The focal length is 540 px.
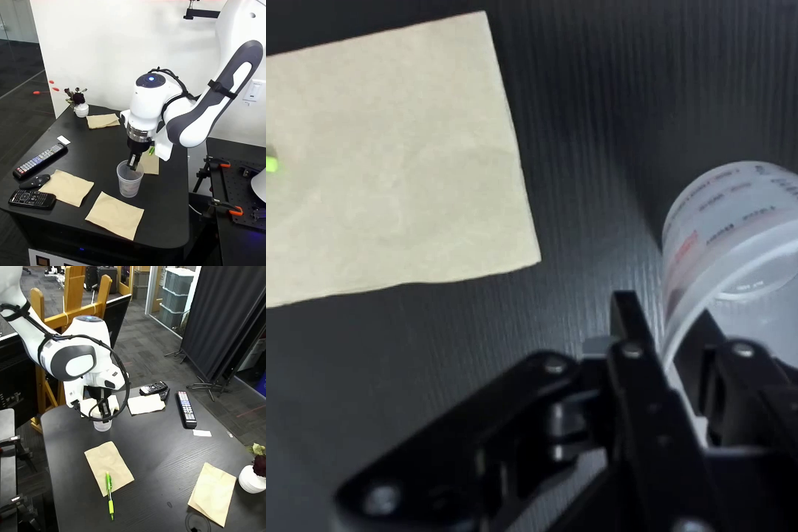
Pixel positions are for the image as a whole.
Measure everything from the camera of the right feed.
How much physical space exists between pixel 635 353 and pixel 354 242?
16.5cm

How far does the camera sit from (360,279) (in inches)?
10.11

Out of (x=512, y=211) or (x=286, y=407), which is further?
(x=286, y=407)

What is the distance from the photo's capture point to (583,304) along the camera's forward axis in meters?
0.251

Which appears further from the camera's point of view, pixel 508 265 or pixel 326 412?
pixel 326 412

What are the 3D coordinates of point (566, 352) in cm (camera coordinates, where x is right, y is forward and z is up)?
(1.7, 26.3, -4.2)

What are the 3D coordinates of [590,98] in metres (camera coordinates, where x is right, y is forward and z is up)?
(0.023, 0.213, 0.066)

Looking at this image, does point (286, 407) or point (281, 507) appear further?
point (281, 507)

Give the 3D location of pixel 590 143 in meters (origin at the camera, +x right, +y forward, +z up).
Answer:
(0.024, 0.220, 0.050)

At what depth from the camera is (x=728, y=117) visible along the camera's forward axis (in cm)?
21.0

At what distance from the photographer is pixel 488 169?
0.228 meters

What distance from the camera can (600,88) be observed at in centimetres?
21.1

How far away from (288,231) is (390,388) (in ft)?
0.307

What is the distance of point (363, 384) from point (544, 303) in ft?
0.354

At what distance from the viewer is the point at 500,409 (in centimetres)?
10.5

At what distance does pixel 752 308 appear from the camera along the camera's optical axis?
22.8 centimetres

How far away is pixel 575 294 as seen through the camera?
0.249m

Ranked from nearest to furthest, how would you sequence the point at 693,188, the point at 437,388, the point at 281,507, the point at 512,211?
the point at 693,188 < the point at 512,211 < the point at 437,388 < the point at 281,507

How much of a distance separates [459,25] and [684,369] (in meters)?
0.151

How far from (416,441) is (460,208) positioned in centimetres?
15.1

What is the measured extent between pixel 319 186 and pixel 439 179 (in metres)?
0.054

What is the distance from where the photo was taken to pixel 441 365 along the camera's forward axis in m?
0.274

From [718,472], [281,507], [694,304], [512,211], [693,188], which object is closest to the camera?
[718,472]
